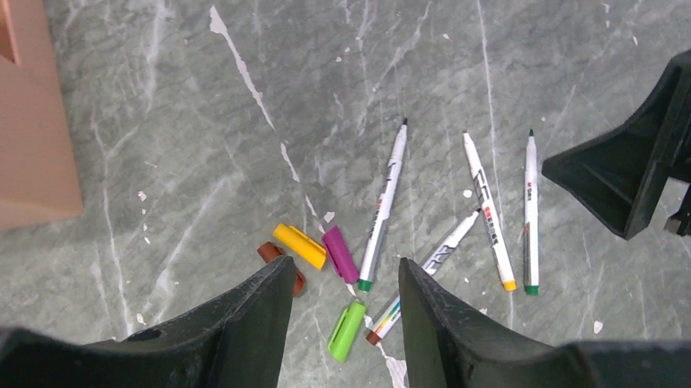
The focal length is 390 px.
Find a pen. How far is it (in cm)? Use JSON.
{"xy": [395, 159], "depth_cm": 29.4}
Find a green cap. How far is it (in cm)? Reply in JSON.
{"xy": [342, 337], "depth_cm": 27.4}
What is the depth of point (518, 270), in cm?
31.6
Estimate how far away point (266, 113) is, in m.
0.285
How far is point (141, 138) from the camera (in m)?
0.267
